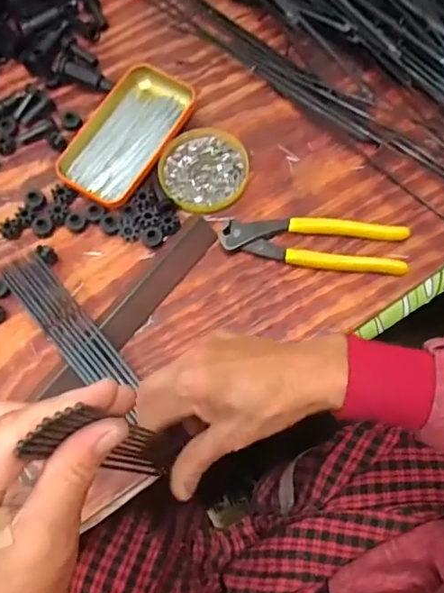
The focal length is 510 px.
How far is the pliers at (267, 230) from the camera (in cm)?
45.6
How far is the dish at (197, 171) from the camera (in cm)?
48.3
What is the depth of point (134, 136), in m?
0.478
